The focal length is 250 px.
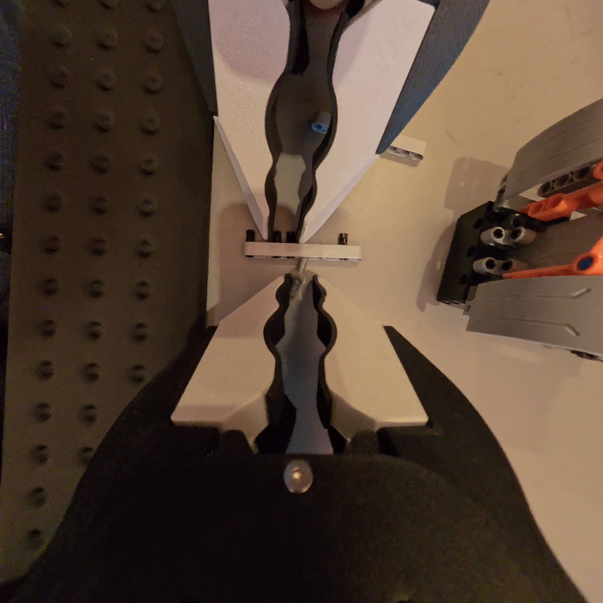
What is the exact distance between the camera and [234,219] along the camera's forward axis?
15.5 cm

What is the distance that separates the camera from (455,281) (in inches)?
5.67

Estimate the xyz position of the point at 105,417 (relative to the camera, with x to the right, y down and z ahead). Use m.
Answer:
(-0.101, 0.060, 0.131)

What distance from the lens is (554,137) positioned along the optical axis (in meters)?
0.102

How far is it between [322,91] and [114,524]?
0.687 ft

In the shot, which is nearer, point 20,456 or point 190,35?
point 190,35

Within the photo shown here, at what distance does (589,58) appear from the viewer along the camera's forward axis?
164 mm

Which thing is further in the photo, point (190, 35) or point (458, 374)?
point (458, 374)

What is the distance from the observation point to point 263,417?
2.77 inches

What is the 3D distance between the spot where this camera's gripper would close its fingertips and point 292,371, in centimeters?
5.8

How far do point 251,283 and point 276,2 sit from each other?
0.374ft

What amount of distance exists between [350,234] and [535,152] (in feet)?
0.291

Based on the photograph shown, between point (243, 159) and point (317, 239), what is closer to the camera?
point (243, 159)

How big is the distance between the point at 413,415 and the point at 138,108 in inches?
7.35

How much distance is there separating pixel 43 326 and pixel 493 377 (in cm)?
25.9

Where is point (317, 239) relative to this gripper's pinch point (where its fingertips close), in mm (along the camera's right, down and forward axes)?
(10, -24, 5)

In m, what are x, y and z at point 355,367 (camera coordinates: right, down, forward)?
(0.016, 0.020, 0.078)

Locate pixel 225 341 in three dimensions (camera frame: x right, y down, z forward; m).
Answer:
(-0.026, 0.014, 0.086)

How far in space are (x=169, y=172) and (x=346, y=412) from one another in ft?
0.474

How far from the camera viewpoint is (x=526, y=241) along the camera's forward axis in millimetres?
121

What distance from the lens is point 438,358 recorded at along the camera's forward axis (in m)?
0.159

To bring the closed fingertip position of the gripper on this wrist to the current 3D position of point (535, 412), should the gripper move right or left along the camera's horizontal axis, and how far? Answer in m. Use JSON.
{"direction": "right", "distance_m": 0.147}

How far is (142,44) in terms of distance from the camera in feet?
0.437

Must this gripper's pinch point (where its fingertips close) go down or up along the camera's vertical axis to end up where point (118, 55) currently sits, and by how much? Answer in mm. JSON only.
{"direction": "up", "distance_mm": 114}

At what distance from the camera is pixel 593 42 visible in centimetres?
16.4

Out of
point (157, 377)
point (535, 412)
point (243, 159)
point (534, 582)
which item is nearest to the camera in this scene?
point (534, 582)

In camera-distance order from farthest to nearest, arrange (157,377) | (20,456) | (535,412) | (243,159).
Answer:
(535,412)
(20,456)
(243,159)
(157,377)
